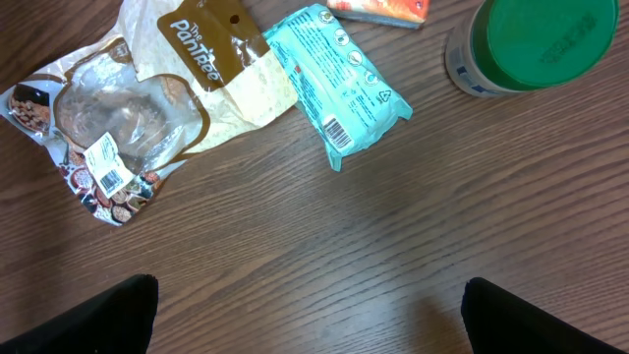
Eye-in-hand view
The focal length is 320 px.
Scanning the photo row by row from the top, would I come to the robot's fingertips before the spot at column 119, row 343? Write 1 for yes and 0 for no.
1.
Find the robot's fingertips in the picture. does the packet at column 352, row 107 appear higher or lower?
In the picture, the packet at column 352, row 107 appears higher than the robot's fingertips.
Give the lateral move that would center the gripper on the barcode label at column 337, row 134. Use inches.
That's 0.8 in right.
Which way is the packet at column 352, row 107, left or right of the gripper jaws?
For the packet at column 352, row 107, it's right.
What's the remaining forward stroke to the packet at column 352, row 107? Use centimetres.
17.9 cm.
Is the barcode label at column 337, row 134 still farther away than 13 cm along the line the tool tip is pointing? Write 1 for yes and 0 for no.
1
